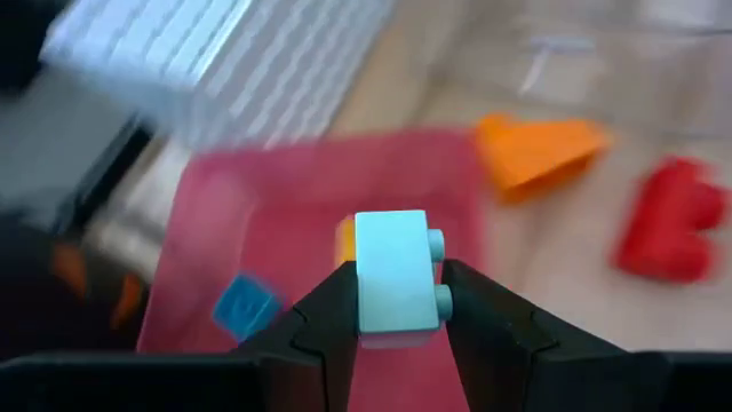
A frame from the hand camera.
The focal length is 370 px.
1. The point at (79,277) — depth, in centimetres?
approximately 20.8 cm
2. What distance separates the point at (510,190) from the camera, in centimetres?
approximately 22.3 cm
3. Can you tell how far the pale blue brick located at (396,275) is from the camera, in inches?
approximately 3.6 in
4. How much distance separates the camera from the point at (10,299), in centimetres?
approximately 17.2 cm
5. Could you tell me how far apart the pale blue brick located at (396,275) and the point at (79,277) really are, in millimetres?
approximately 208 mm
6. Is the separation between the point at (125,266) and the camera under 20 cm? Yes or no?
no
